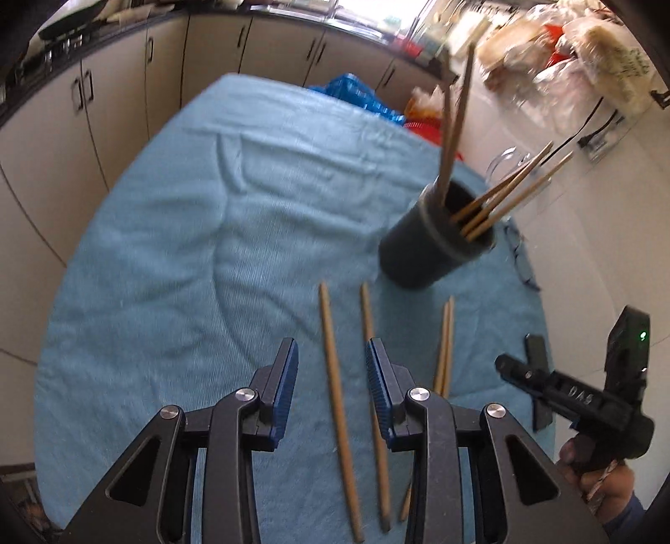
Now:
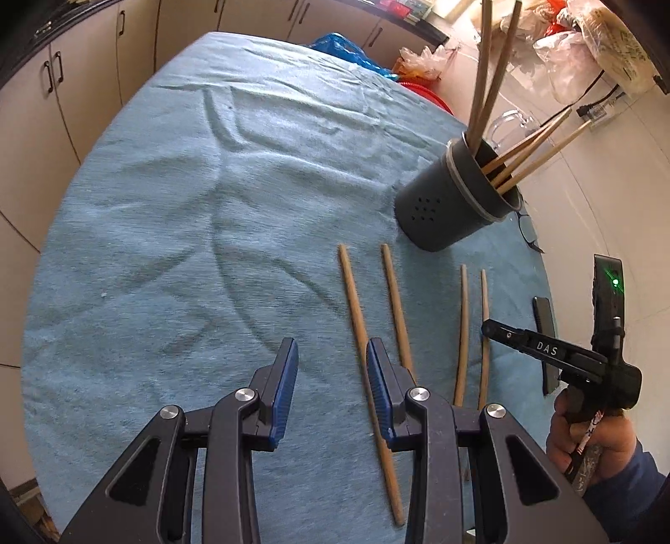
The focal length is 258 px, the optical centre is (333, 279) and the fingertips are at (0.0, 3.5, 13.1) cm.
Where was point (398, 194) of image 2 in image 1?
[384, 236]
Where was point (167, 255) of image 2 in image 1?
[175, 278]
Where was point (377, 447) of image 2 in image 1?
[340, 462]
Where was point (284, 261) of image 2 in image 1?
[271, 293]
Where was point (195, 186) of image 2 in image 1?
[202, 224]
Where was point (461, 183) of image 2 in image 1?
[432, 228]
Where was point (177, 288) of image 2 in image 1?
[180, 306]
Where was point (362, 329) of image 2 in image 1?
[334, 357]
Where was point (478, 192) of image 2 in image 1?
[450, 236]
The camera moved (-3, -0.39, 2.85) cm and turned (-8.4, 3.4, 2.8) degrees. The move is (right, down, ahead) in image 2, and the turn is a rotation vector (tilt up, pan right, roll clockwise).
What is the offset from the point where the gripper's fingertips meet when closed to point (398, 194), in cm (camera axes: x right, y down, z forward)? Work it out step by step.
Match in image 1: (384, 236)
Lens distortion: too large to triangulate
Depth ≈ 24.1 cm
Right of the camera ≈ 6.5 cm
Down from the camera ≈ -8.4 cm
Offset = (right, down, depth) − fingertips = (6.5, -8.4, 24.1) − (0.0, 3.5, 13.1) = (6.5, -11.9, 11.0) cm
Is that point where the fingertips would close? no
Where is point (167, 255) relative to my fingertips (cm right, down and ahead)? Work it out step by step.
Match in image 1: (175, 278)
Lens distortion: too large to triangulate
Depth ≈ 14.2 cm
Right of the camera ≈ -10.7 cm
Down from the camera ≈ -1.6 cm
Offset = (right, down, depth) − fingertips = (-10.7, -1.6, 14.2) − (0.0, 3.5, 13.1) = (-10.7, -5.1, 1.1) cm
Is that point where the fingertips would close? no
